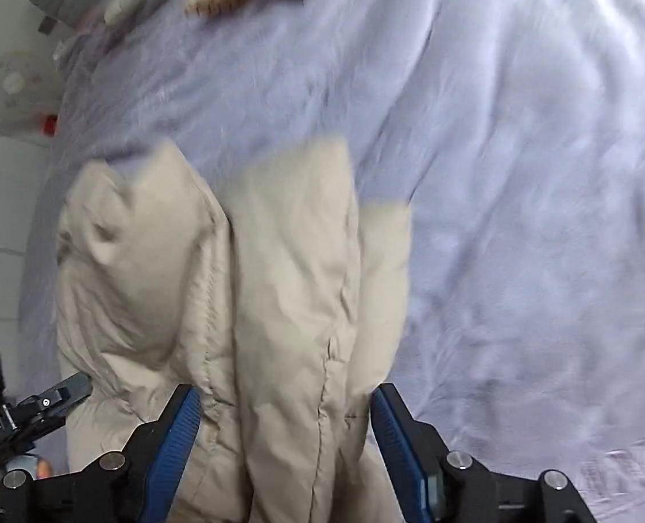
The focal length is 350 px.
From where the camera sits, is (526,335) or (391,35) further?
(391,35)

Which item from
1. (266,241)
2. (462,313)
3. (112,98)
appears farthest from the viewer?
(112,98)

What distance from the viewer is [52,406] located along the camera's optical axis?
0.625 feet

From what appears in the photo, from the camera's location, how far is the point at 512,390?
0.482 ft

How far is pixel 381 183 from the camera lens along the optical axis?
0.676 ft

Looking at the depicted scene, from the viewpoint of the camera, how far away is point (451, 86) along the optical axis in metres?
0.187

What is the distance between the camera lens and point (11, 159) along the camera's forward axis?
1289 millimetres

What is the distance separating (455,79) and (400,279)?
138 mm

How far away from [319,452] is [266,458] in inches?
0.72

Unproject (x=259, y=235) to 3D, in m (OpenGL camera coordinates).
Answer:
(-0.022, 0.010, -0.127)

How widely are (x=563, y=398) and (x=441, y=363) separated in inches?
2.67

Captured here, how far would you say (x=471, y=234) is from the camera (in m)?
0.174

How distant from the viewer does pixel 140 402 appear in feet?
0.511

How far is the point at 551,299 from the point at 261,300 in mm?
135

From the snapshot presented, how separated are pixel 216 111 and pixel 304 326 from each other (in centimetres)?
33.5

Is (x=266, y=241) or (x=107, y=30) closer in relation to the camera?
(x=266, y=241)

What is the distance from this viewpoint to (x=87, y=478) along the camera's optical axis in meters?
0.055

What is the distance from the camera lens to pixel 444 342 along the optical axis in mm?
171

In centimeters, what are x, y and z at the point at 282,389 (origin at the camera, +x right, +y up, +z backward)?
(-1.2, -4.1, -10.9)

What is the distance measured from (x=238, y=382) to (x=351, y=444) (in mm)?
47

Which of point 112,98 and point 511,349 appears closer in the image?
point 511,349

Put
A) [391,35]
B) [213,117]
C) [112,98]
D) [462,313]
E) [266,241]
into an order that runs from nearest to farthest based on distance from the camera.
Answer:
[266,241]
[462,313]
[391,35]
[213,117]
[112,98]

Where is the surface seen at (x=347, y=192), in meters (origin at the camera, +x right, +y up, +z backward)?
(0.009, 0.026, -0.131)
